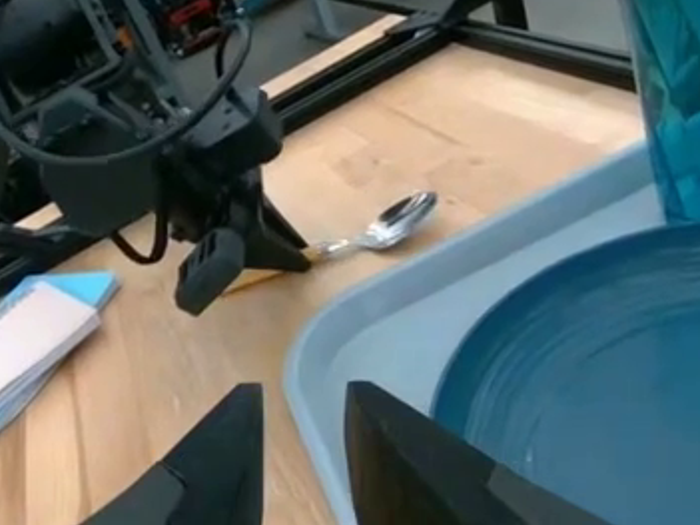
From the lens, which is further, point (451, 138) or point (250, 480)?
point (451, 138)

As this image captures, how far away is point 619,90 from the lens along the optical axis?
548 mm

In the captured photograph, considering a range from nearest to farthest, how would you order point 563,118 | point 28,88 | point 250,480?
point 250,480 < point 28,88 < point 563,118

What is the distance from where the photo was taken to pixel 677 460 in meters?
0.296

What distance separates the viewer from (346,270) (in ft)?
1.570

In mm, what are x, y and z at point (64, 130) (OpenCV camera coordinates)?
(-151, -70, 324)

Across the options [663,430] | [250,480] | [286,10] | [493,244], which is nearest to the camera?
[250,480]

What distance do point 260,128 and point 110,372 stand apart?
22.0 cm

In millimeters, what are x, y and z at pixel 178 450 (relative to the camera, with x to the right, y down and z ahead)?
(-20, 22, 74)

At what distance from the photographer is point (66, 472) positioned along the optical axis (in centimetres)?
40.0

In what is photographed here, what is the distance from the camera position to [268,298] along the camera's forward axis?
482 mm

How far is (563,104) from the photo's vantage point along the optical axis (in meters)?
0.559

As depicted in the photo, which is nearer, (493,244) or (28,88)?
(28,88)

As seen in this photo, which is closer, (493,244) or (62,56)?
(62,56)

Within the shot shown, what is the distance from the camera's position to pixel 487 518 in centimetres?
6.3

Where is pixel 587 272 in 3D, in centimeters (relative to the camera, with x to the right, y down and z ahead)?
(12.0, 0.6, 35.8)

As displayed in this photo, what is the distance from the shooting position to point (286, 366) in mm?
389

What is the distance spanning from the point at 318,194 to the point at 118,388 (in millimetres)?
243

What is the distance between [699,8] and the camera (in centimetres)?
31.0

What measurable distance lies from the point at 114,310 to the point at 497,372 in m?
0.346

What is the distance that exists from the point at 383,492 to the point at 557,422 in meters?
0.263

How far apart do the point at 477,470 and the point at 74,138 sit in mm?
312

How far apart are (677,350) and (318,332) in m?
0.191
